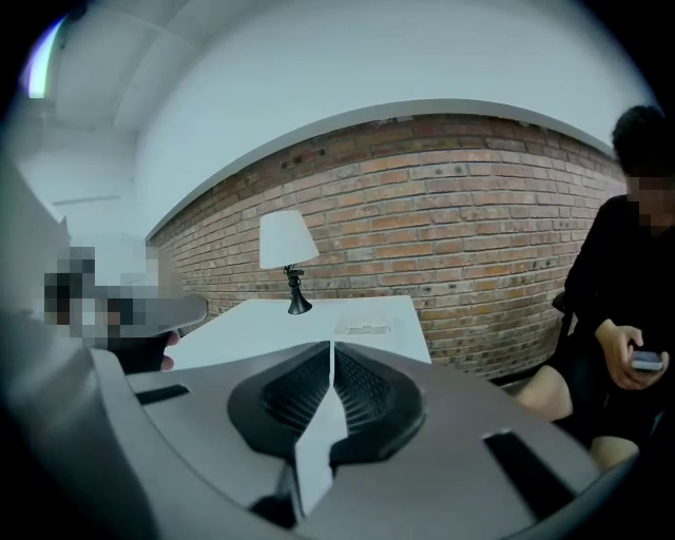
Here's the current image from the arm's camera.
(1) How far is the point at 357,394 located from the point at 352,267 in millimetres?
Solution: 609 mm
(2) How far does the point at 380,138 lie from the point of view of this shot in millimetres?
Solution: 521 mm
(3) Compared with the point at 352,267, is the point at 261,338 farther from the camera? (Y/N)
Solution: N
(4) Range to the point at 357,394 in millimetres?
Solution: 79 mm
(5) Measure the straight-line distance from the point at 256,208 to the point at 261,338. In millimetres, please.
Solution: 631 mm
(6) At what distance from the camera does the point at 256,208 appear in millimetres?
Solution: 746 mm
